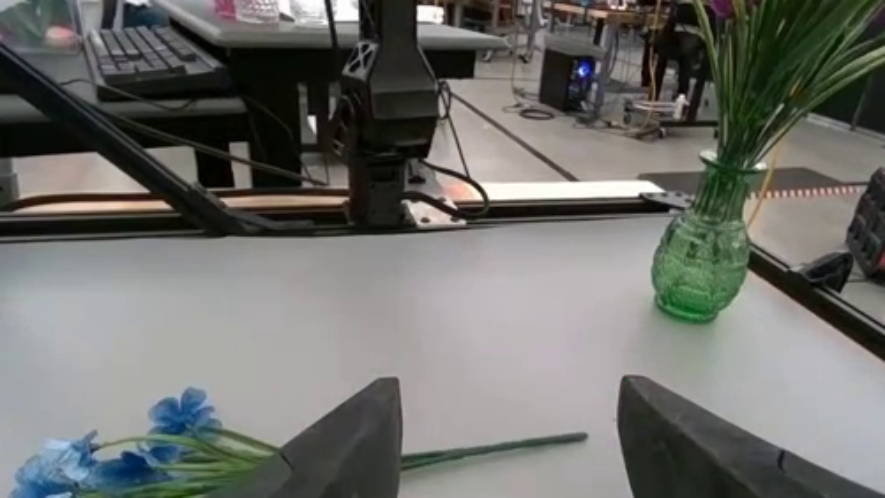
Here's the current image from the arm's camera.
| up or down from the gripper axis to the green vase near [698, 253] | down |
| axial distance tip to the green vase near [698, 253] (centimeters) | 34.6 |
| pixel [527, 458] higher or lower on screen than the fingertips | lower |
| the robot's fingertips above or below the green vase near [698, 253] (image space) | below |
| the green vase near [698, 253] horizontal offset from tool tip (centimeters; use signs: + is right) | 18.1 |
